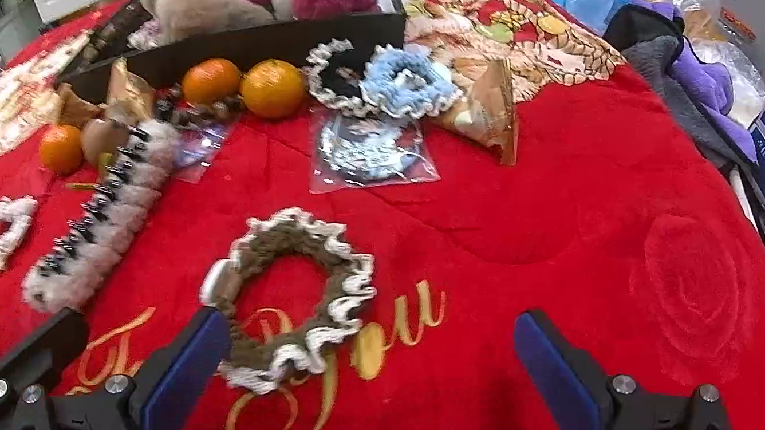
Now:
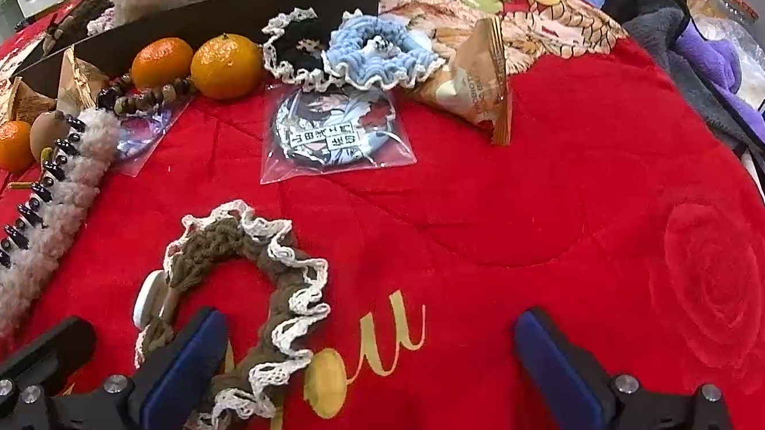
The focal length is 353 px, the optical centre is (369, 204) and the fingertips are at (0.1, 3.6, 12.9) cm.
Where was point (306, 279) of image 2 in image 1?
[353, 269]
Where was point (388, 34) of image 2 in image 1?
[414, 66]
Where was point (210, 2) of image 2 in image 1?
[257, 29]
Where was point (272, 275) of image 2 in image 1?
[327, 265]
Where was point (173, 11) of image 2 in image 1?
[220, 34]
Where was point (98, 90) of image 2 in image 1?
[151, 102]
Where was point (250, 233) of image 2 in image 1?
[311, 232]
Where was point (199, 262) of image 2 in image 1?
[263, 255]
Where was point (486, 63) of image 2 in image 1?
[497, 97]
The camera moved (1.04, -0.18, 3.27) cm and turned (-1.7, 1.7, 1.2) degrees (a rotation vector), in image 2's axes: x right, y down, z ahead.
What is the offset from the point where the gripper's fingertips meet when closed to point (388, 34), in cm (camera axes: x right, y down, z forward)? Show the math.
Match in image 1: (414, 66)
Lens distortion: too large to triangulate
Depth by eye: about 17.9 cm
Right of the camera: about 1.1 cm
Down from the camera: about -9.4 cm
From the fingertips = (right, down, depth) - fingertips = (1.1, -9.4, 17.9) - (0.1, 3.6, 12.9) = (1.0, -13.0, 5.0) cm
Would the fingertips close on that exact spot? no
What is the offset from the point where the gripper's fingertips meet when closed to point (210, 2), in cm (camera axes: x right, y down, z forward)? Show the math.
Match in image 1: (257, 29)
Lens distortion: too large to triangulate
Depth by eye: about 17.3 cm
Right of the camera: about -9.7 cm
Down from the camera: about -12.4 cm
From the fingertips = (right, down, depth) - fingertips = (-9.7, -12.4, 17.3) - (0.1, 3.6, 12.9) = (-9.8, -16.0, 4.4) cm
Would the fingertips close on that exact spot? no
